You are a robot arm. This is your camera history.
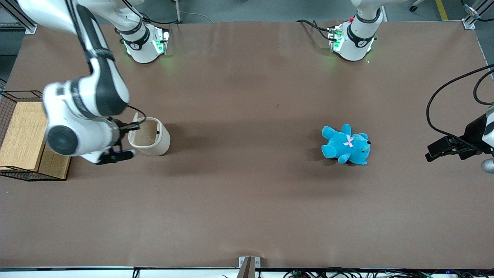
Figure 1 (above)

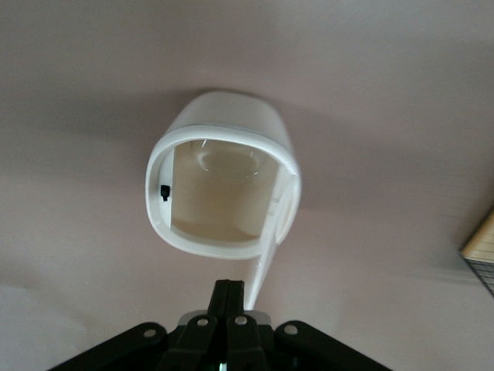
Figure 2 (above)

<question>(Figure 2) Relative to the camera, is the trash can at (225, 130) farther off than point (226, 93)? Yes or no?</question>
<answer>no</answer>
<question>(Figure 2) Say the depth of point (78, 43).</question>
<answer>From where the picture was taken, point (78, 43) is about 329 mm away.</answer>
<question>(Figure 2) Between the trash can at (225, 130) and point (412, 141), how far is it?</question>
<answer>The straight-line distance between point (412, 141) and the trash can at (225, 130) is 269 mm.</answer>
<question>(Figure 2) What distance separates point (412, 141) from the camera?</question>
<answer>The depth at point (412, 141) is 376 mm.</answer>
